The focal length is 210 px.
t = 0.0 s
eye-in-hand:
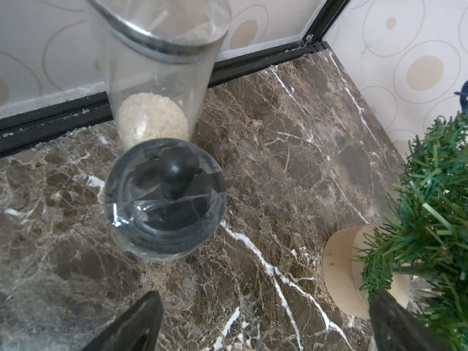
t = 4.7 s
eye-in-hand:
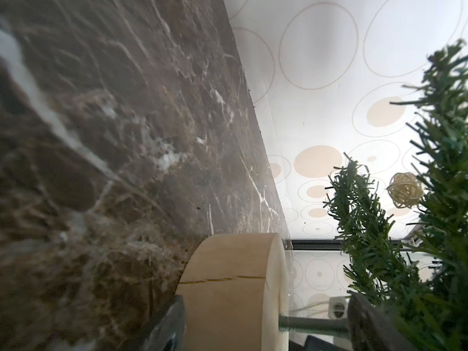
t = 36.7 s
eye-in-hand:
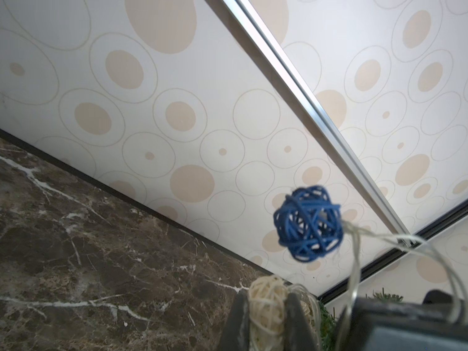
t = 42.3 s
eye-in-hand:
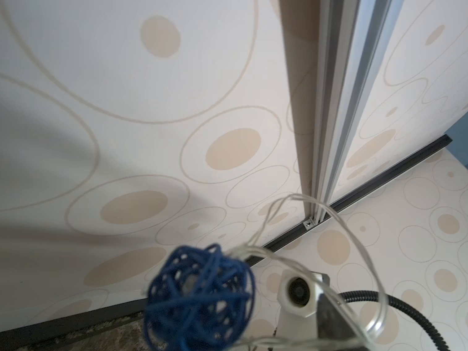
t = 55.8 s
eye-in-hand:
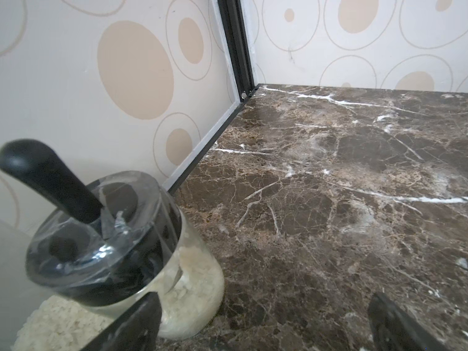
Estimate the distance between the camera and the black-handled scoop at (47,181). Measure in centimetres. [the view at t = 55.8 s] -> ~7.8 cm.
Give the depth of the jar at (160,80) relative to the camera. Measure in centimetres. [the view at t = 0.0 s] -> ~11.6 cm.
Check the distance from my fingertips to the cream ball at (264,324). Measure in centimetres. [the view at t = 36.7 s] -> ~1.2 cm.
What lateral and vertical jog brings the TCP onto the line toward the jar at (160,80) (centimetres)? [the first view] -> 5.8 cm left / 8.5 cm up.
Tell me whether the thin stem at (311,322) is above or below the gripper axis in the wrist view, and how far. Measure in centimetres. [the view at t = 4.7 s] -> 4.9 cm down.
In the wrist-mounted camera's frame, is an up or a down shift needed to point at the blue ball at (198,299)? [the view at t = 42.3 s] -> Up.
